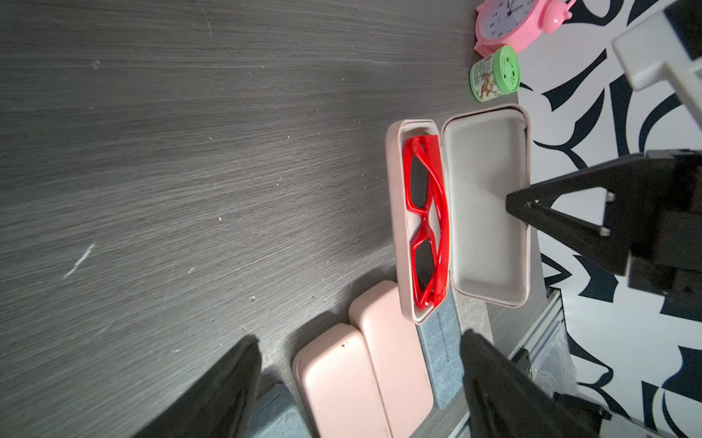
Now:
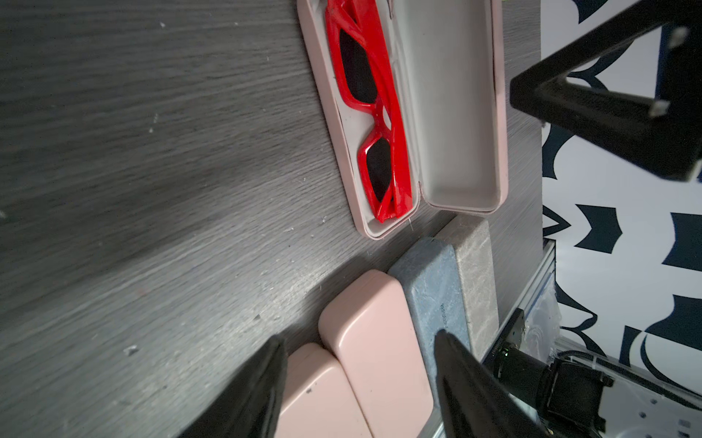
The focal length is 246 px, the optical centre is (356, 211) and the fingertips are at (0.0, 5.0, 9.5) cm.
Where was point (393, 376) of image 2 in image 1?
[399, 360]
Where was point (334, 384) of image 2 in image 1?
[358, 348]
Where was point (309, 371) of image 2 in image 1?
[343, 333]
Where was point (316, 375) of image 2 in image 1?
[348, 337]
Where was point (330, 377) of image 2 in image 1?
[356, 341]
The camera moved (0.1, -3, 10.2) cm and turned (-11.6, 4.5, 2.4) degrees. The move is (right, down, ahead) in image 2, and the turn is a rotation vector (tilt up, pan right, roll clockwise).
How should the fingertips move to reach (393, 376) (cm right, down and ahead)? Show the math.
Same point in image 1: (399, 360)
Lens distortion: small
With the camera's turn undone = (399, 360) rotated by (11.6, -4.5, -2.4) degrees = (381, 296)
Shift in y = 296 - 376 = -80 px
Pixels from centre = 296 - 211 = 85 px
Depth = (focal length * move down - pixels from centre * move ahead) / shift = (246 * (-3) - 85 * 10.2) / (-80) = (-738 - 867) / (-80) = -1605 / (-80) = 20.1 cm
Right of the camera ~ 3.0 cm
Down from the camera ~ 12.7 cm
Offset = (right, down, depth) - fingertips = (3.0, 12.7, 20.1) - (0.0, 5.0, 9.5) = (3.0, 7.7, 10.6) cm
Would closing now pinch that exact spot? no
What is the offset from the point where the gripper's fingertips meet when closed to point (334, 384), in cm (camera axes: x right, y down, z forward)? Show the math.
Same point in image 1: (358, 348)
Lens distortion: small
With the camera's turn undone = (358, 348) rotated by (11.6, -4.5, -2.4) degrees = (344, 289)
Shift in y = 289 - 384 = -95 px
Pixels from centre = 289 - 211 = 78 px
Depth = (focal length * move down - pixels from centre * move ahead) / shift = (246 * (-3) - 78 * 10.2) / (-95) = (-738 - 795.6) / (-95) = -1533.6 / (-95) = 16.1 cm
Right of the camera ~ -1.5 cm
Down from the camera ~ 10.7 cm
Offset = (right, down, depth) - fingertips = (-1.5, 10.7, 16.1) - (0.0, 5.0, 9.5) = (-1.5, 5.7, 6.6) cm
Would closing now pinch that exact spot? no
